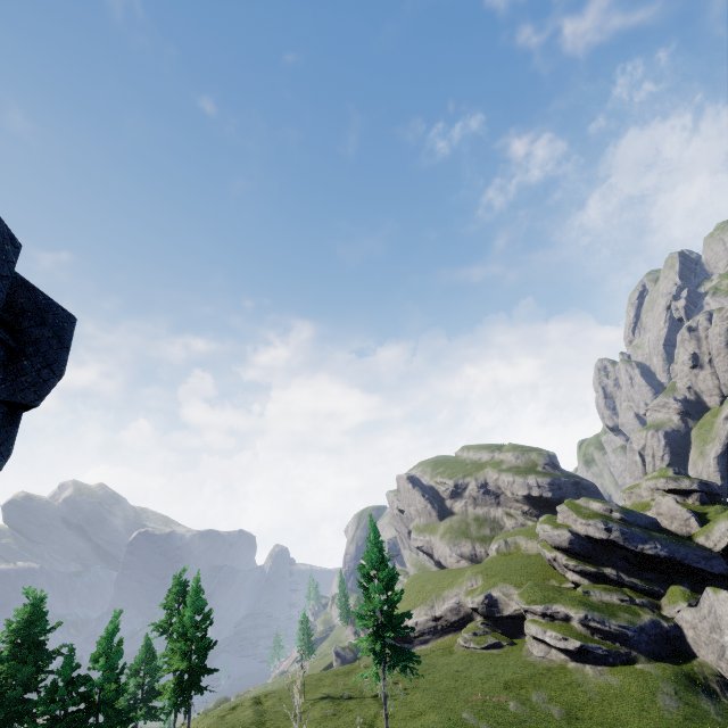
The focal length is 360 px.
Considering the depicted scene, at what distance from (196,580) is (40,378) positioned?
36.0 m

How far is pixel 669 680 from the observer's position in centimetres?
3325

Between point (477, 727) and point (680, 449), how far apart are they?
76512 mm

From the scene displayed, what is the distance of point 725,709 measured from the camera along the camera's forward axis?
30828 millimetres

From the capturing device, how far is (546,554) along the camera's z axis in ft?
161

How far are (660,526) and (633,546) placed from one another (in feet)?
22.4

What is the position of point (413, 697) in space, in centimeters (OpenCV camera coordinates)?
(477, 3222, 3512)

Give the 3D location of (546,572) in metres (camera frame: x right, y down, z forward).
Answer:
(25.45, 29.10, 50.75)

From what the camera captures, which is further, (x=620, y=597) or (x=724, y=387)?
(x=724, y=387)

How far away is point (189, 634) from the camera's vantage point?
32969mm

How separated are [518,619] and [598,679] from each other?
552 inches

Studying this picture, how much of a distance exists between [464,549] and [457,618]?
56.8ft

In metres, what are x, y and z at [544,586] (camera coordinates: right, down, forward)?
(22.55, 27.82, 45.53)

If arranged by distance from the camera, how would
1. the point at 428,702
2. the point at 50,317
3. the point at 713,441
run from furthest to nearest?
the point at 713,441 > the point at 428,702 > the point at 50,317

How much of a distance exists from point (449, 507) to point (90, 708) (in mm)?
66141

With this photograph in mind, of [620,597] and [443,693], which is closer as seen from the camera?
[443,693]

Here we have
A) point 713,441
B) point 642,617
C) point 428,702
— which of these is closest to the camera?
point 428,702

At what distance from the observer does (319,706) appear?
3609 cm

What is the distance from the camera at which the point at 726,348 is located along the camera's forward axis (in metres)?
78.7

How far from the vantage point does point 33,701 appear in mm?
25719

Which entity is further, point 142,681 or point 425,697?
point 142,681

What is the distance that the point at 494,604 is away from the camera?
1940 inches

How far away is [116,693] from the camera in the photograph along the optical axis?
2536 cm
